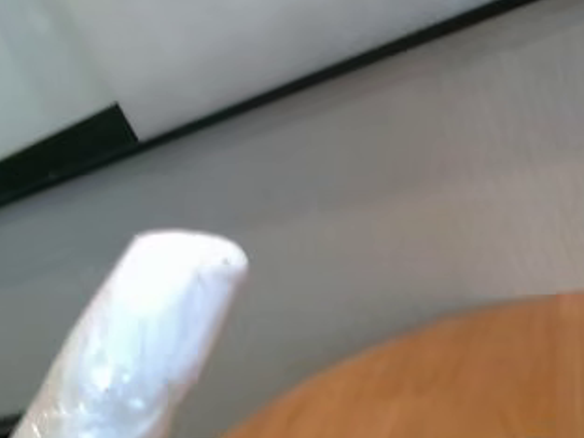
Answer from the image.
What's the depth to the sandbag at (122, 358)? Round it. 9 in
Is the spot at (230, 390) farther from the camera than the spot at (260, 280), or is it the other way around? the spot at (230, 390)
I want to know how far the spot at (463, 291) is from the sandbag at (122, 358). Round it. 19 in
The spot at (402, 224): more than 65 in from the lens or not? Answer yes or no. no
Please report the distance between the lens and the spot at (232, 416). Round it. 39 in
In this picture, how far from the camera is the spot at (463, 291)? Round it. 26 in
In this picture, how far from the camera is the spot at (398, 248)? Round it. 27 in
